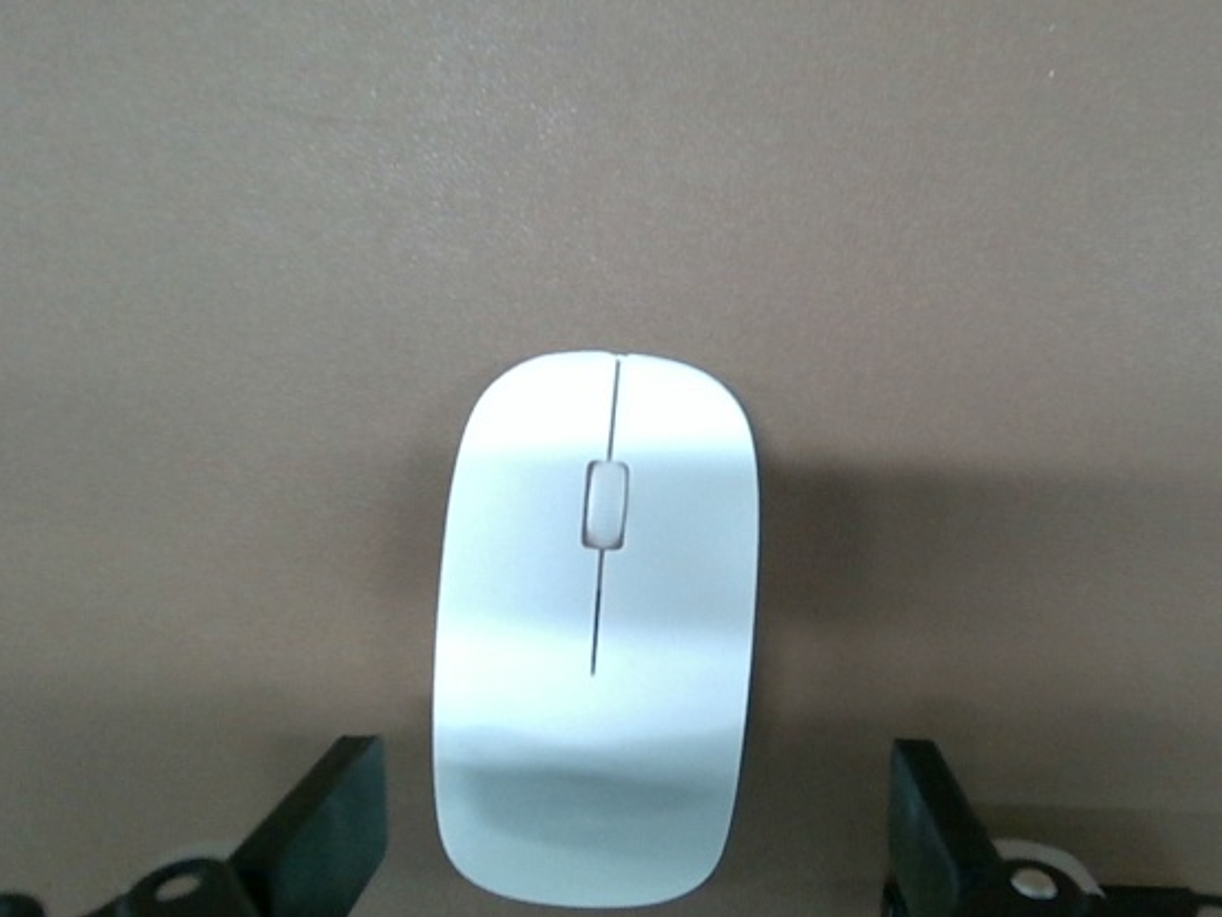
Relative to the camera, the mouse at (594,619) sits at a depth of 15.2 centimetres.
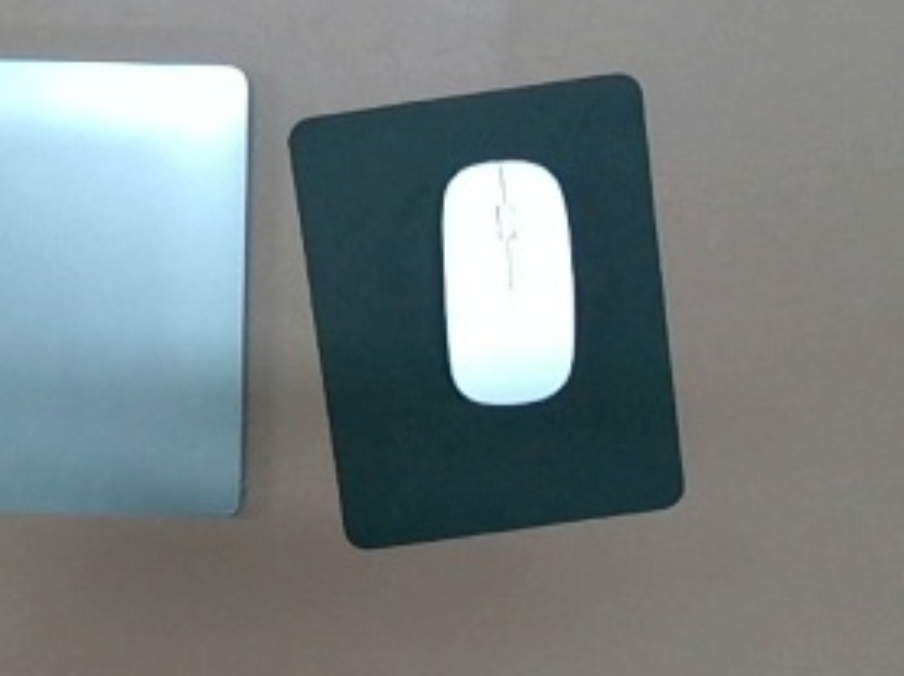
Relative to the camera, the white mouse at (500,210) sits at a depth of 58.5 centimetres.
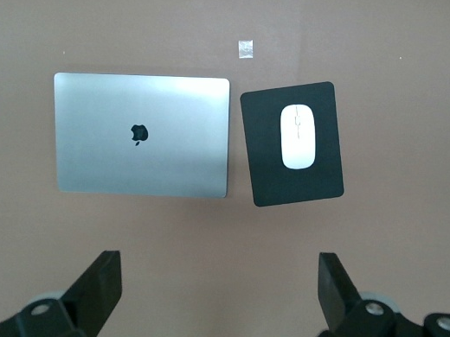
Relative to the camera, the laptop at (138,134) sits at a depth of 58.3 centimetres.
